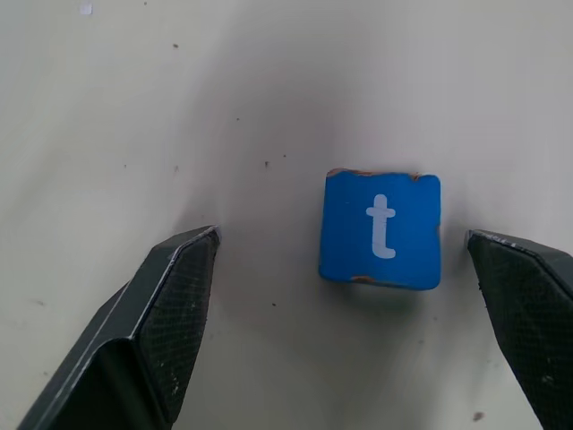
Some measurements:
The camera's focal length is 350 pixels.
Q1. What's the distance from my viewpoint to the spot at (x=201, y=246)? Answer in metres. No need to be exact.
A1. About 0.09 m from the camera.

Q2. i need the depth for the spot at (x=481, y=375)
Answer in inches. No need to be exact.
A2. Maybe 4 in.

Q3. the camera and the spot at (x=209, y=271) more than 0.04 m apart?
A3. Yep

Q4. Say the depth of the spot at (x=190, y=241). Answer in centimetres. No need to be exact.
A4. Around 8 cm.

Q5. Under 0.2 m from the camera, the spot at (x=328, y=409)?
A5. Yep

